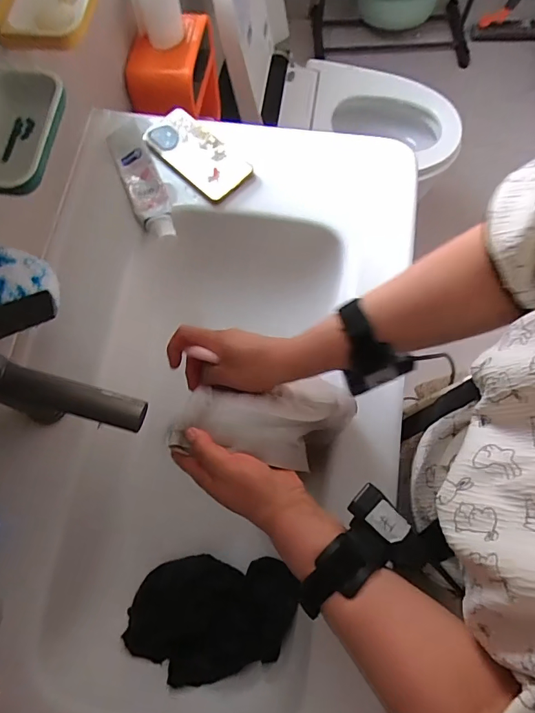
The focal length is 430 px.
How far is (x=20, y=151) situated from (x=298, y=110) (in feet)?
3.698

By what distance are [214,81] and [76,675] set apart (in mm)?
983

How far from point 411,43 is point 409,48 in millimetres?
17

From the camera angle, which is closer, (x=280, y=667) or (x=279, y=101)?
(x=280, y=667)

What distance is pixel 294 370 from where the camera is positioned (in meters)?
0.402

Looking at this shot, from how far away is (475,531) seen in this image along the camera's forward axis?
264 mm

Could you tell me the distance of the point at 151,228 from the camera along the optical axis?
576mm

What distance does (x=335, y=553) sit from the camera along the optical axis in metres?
0.322

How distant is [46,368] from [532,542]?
0.523 metres

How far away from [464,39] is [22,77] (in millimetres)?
2112

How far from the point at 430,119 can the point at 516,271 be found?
1.153m

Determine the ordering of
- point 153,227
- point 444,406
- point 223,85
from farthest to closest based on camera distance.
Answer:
1. point 223,85
2. point 153,227
3. point 444,406

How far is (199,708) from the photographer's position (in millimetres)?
429

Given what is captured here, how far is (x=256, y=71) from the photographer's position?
3.802ft

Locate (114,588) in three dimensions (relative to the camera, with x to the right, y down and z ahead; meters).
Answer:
(-0.196, 0.297, 0.521)

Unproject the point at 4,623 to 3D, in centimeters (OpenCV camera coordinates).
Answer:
(-28.2, 28.7, 43.1)

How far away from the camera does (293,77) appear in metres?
1.228

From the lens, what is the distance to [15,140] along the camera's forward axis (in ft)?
1.379

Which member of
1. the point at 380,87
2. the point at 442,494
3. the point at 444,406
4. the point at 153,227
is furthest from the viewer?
the point at 380,87

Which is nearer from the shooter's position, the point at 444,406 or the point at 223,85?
the point at 444,406

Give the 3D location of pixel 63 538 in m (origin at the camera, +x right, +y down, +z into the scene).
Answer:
(-0.256, 0.229, 0.511)

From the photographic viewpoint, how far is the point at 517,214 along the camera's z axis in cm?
29.5

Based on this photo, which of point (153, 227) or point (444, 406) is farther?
point (153, 227)
